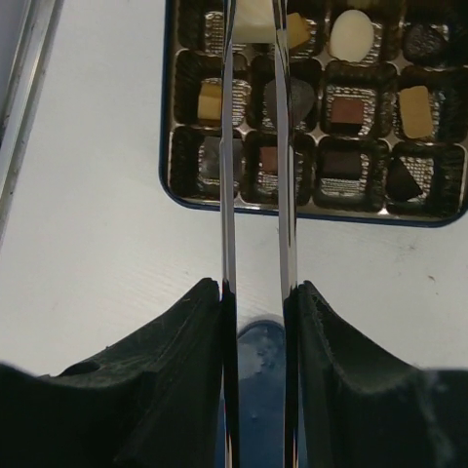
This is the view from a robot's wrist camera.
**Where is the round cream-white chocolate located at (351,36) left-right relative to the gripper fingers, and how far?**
5.2 centimetres right or so.

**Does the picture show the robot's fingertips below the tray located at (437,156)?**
Yes.

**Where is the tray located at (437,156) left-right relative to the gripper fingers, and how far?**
10.7 centimetres right or so.

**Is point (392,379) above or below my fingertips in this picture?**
In the picture, point (392,379) is below the fingertips.

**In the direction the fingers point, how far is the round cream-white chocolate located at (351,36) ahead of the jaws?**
I'd say 18.3 centimetres.

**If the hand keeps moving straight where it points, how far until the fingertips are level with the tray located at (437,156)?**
12.6 centimetres in the pointing direction.

